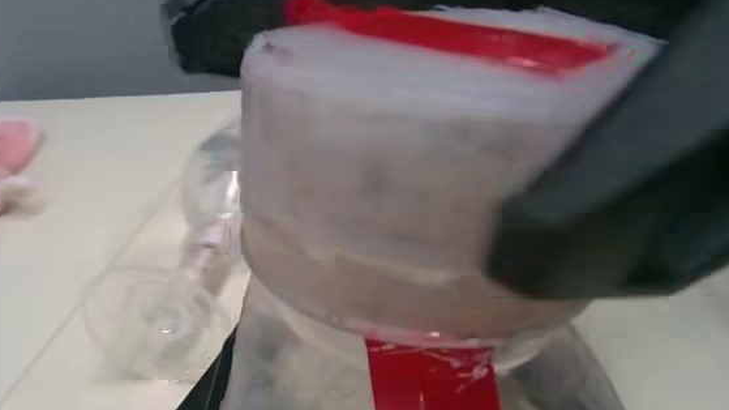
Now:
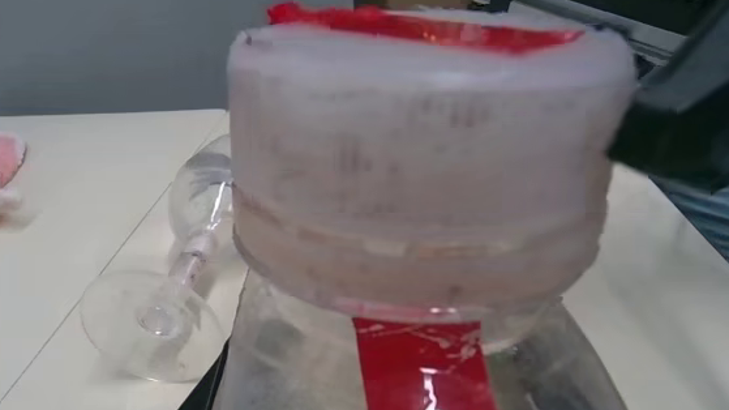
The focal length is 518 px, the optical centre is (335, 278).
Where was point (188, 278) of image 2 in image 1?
[199, 272]
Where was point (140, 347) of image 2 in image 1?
[147, 347]
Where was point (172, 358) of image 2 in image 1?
[180, 358]
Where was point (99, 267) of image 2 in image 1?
[109, 258]
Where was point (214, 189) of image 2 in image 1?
[228, 176]
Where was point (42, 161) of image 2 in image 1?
[56, 147]
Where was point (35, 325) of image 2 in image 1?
[41, 320]
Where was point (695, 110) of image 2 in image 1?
moved
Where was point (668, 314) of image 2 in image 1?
[725, 316]
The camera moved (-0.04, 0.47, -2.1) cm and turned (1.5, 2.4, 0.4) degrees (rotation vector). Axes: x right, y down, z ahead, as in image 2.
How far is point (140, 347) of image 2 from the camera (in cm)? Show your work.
Match in image 1: (147, 347)
Lens distortion: small
With the camera's turn undone = (147, 347) rotated by (-1.5, -2.4, -0.4) degrees = (122, 364)
Parallax in x = 122 - 140 = -18 px
Pixels from centre = 122 - 335 = -213 px
Depth = (focal length · move right - pixels from centre · move ahead) / parallax = (518 · (-0.04) - (-213) · (-2.1)) / (-18) = (-20.72 - 447.3) / (-18) = -468.02 / (-18) = 26.0 cm
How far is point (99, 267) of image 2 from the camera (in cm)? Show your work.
Match in image 1: (109, 258)
Lens distortion: small
With the camera's turn undone = (109, 258) rotated by (-1.5, -2.4, -0.4) degrees = (83, 273)
Parallax in x = 83 - 99 = -16 px
Pixels from centre = 83 - 335 = -252 px
Depth = (focal length · move right - pixels from centre · move ahead) / parallax = (518 · (-0.04) - (-252) · (-2.1)) / (-16) = (-20.72 - 529.2) / (-16) = -549.92 / (-16) = 34.4 cm
